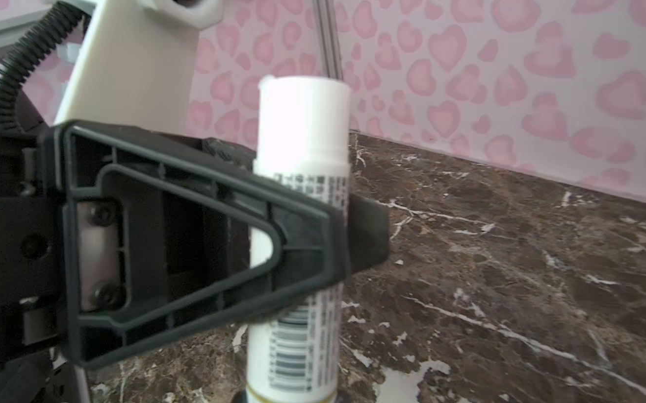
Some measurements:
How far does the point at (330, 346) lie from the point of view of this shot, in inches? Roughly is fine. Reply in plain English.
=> Along the camera's viewing axis, the point at (330, 346) is 3in out.
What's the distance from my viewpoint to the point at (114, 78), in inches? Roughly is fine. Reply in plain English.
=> The point at (114, 78) appears at a camera distance of 4in.
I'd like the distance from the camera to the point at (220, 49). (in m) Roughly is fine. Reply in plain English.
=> The point at (220, 49) has a depth from the camera of 0.67m.
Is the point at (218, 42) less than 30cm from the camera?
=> nope
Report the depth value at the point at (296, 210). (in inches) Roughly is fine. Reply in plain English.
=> From the lens, the point at (296, 210) is about 3in away.
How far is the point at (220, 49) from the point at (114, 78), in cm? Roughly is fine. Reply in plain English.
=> The segment joining the point at (220, 49) and the point at (114, 78) has a length of 63cm.
